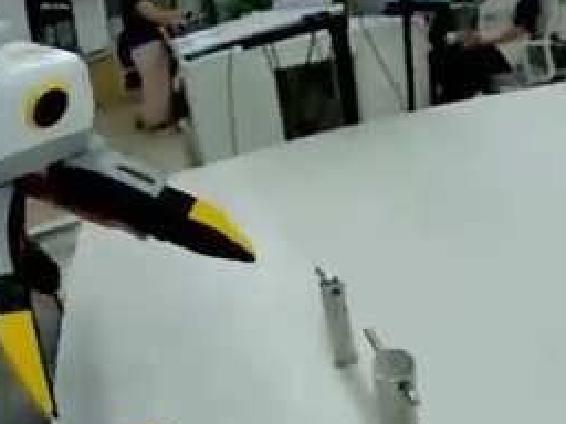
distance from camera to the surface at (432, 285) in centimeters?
Roughly 33 centimetres.
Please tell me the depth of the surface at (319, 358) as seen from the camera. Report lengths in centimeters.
I'd say 29 centimetres.
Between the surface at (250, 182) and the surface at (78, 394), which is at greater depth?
The surface at (250, 182), by depth.
